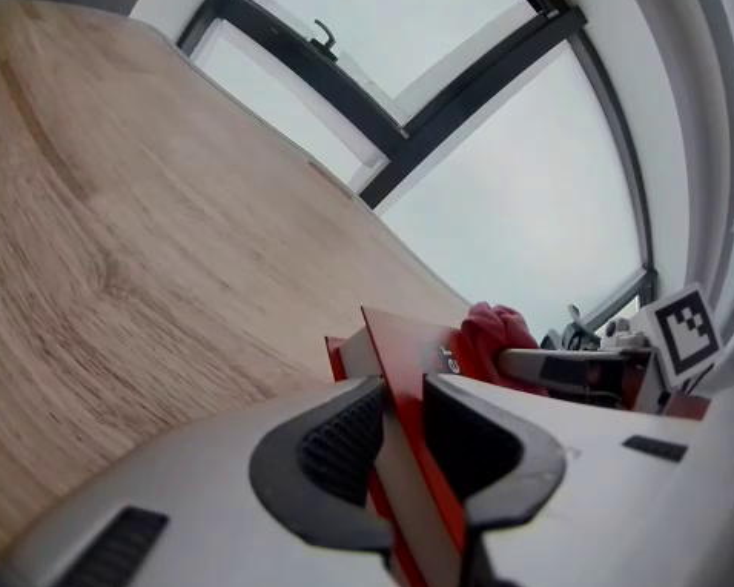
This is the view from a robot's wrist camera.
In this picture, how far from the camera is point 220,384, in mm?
112mm
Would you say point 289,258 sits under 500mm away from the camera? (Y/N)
Y
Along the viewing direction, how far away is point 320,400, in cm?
8.5cm
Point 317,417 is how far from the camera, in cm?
7.3cm
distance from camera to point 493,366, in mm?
186mm
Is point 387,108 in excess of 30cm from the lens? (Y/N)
Y
